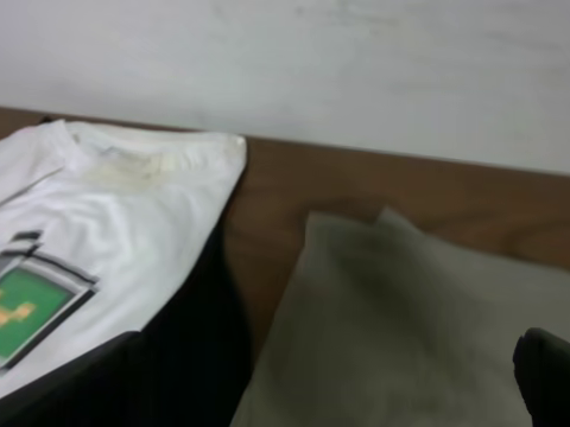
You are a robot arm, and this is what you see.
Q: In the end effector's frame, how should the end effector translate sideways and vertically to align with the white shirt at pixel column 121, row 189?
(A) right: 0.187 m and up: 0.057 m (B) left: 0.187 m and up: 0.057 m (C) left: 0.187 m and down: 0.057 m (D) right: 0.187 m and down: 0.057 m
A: C
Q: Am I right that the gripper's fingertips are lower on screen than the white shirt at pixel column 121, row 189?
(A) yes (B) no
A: A
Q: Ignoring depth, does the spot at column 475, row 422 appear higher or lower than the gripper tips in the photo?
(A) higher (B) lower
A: B
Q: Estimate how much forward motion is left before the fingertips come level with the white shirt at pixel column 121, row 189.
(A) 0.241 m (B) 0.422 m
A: A
